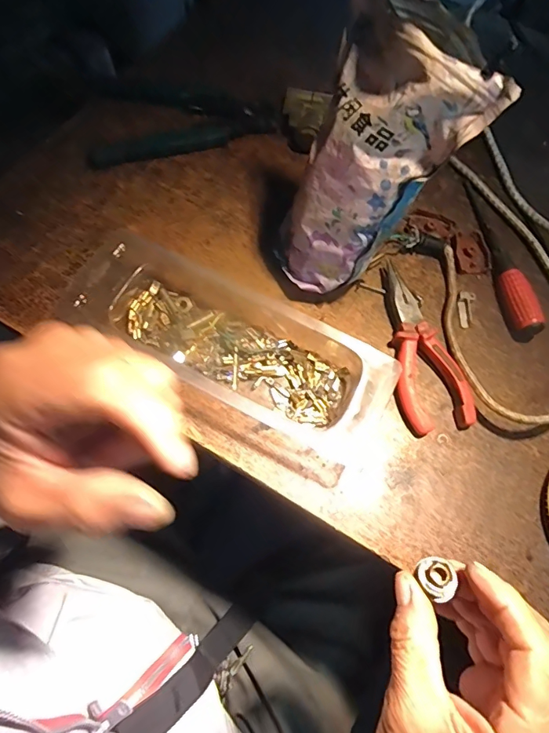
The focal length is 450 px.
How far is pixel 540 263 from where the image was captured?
1.311 feet

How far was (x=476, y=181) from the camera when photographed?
436 millimetres

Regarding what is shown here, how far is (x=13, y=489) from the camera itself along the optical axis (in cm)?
17.7

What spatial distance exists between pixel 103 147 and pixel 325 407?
313 mm

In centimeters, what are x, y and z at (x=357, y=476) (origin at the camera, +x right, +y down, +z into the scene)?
(6.1, 8.2, 32.9)

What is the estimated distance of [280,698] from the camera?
0.48 meters

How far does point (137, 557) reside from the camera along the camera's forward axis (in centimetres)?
54.9

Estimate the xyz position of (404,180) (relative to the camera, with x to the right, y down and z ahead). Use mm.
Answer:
(81, -116, 278)

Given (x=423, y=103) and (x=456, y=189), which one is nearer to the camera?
(x=423, y=103)

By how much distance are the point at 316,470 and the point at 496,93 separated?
0.831ft

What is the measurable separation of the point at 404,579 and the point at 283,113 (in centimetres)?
41.5

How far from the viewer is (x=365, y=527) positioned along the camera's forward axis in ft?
1.03

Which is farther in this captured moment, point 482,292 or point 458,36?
point 482,292

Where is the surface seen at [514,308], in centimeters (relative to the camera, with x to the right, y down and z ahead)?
(19.9, -4.8, 37.0)

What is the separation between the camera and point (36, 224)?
0.38 m

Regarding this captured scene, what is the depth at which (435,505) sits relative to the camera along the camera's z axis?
1.058 feet

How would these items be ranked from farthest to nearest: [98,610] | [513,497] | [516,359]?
[98,610] > [516,359] > [513,497]

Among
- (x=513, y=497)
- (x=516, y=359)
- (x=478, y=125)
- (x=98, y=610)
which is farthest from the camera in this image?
(x=98, y=610)

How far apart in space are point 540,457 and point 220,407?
24.7 centimetres

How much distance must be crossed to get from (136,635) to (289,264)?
1.227ft

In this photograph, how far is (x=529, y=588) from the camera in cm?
30.6

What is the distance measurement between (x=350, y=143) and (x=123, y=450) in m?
0.23

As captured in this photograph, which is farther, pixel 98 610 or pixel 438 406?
pixel 98 610
